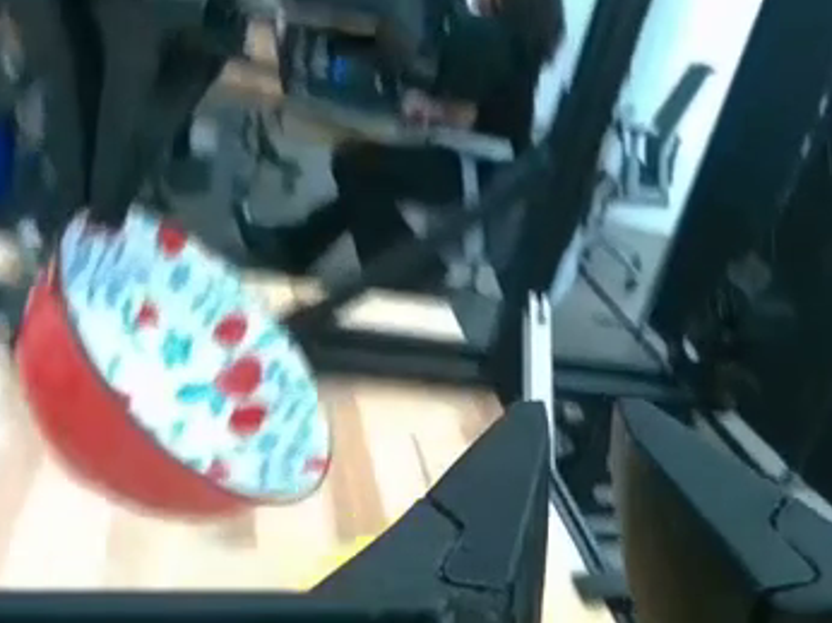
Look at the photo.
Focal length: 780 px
### If I'm looking through this camera, how far away is the top floral bowl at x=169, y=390?
277mm

### Does aligning the hand with the top floral bowl involve moving right?
no

